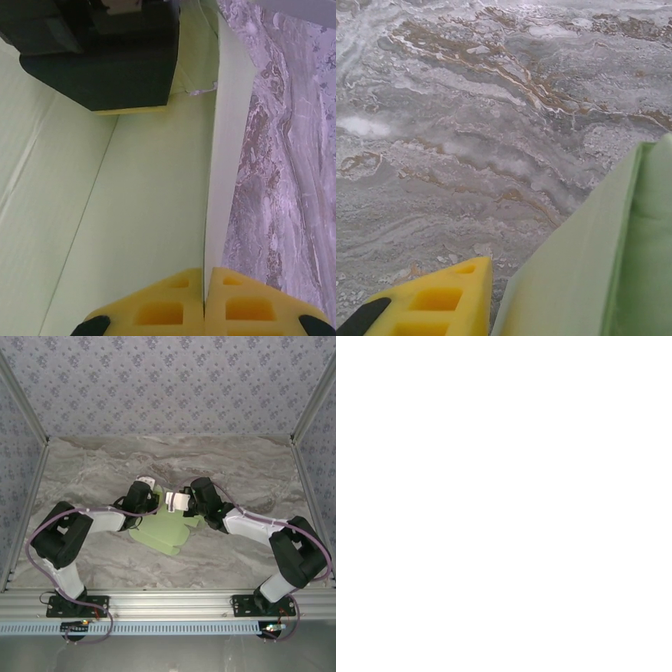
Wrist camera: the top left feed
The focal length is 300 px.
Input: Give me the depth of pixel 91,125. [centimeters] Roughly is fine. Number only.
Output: 15
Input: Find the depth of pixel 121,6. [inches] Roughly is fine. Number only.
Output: 3
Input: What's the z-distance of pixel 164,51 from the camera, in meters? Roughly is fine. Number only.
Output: 0.09
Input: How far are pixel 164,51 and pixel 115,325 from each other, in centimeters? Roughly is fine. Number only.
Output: 8
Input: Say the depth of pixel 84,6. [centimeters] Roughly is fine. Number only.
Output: 8
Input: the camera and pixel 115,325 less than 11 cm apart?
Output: Yes.
